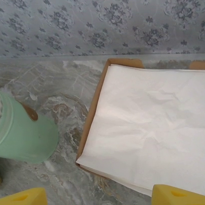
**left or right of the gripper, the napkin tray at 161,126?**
Right, as far as I can tell.

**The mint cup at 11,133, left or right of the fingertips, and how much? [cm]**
About 13.3 centimetres left, I think.

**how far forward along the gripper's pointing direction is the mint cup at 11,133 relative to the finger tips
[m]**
Roughly 0.198 metres.

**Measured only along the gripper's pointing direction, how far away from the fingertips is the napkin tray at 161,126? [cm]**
Close to 21.0 centimetres.

